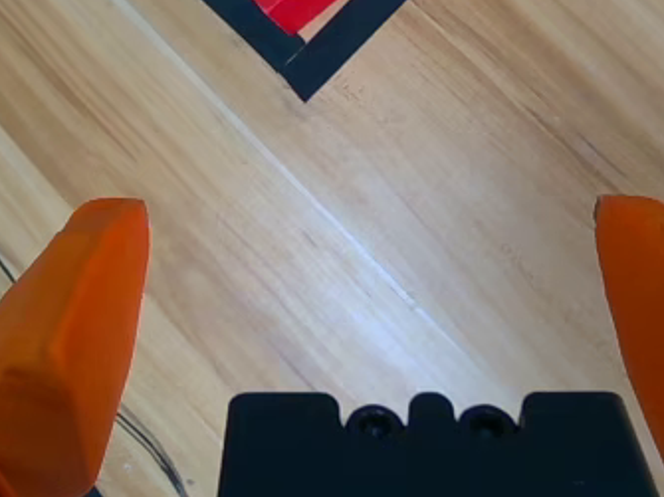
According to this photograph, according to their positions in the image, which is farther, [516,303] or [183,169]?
[183,169]

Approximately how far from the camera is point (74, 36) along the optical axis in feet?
1.26

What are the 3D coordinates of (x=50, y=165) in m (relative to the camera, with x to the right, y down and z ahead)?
(-0.141, -0.042, 0.387)

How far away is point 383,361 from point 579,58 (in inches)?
6.27

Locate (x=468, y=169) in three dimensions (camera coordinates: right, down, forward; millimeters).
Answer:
(61, -35, 343)

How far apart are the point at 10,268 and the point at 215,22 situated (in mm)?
161

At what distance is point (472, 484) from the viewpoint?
76mm

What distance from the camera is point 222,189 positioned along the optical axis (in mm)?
368

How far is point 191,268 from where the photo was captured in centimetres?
37.3

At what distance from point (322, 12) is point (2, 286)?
210 millimetres

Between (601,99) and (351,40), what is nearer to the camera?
(601,99)

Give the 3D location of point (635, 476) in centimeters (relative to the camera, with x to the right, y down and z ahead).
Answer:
(2.9, 2.2, 7.7)

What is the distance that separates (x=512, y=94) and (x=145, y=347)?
20.9cm

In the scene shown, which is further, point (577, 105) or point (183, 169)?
point (183, 169)

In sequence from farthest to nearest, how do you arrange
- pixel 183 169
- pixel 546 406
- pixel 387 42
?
1. pixel 183 169
2. pixel 387 42
3. pixel 546 406

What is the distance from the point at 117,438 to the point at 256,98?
0.581 ft

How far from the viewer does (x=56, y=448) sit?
0.342 feet

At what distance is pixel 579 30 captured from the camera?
33.0cm

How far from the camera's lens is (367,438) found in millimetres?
82

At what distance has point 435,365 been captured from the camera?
34.9cm

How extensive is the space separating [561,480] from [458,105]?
282 millimetres

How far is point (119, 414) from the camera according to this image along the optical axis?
0.38 metres

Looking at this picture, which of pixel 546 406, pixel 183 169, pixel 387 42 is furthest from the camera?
pixel 183 169
